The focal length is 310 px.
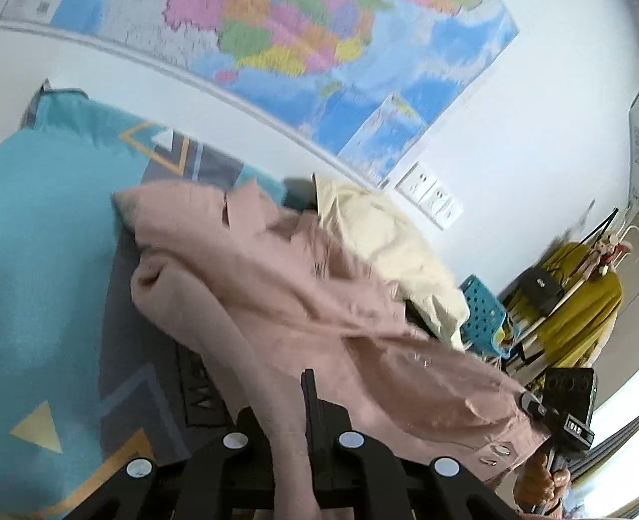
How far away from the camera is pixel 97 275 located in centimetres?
24.9

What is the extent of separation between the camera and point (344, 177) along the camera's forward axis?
0.674m

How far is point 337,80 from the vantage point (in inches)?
20.83

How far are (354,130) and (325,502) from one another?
64.9 cm

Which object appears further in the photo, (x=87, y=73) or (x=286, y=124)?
(x=286, y=124)

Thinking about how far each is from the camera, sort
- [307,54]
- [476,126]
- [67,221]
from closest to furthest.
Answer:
[67,221] → [307,54] → [476,126]

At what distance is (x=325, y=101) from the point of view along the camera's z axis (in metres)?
0.556

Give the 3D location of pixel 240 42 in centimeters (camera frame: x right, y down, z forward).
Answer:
(-12.0, -37.8, 42.6)

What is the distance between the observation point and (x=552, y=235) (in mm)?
1092

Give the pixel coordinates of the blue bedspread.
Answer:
(2, 278)

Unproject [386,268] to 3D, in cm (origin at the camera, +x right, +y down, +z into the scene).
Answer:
(12.7, 1.5, 58.6)

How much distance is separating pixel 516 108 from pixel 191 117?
793mm

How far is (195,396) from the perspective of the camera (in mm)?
231

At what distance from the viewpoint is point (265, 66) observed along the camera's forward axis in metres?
0.472

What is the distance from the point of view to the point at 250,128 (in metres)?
0.545

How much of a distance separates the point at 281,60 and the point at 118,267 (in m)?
0.437

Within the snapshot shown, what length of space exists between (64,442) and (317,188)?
1.815 ft

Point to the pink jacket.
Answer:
[289, 299]

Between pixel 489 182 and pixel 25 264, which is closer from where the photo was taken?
pixel 25 264
